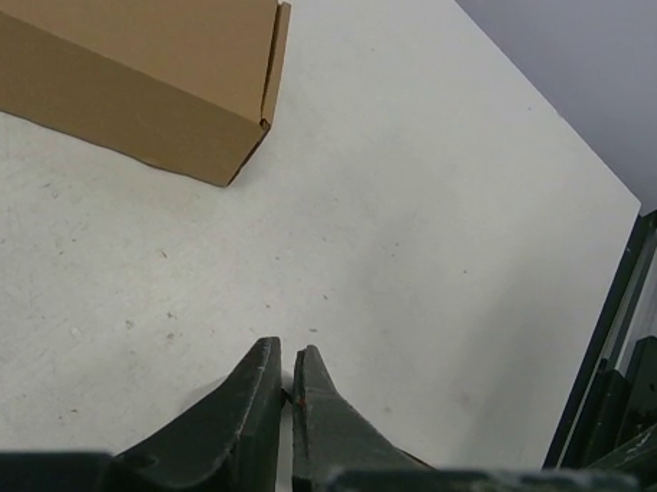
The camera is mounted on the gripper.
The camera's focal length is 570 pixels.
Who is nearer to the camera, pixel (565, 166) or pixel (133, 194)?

Pixel (133, 194)

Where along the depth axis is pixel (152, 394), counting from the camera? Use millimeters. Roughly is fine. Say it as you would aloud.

Two hundred nineteen millimetres

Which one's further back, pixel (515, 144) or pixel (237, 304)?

Pixel (515, 144)

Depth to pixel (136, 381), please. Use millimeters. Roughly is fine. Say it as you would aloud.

Two hundred eighteen millimetres

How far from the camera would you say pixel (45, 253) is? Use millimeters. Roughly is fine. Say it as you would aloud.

Two hundred twenty-five millimetres

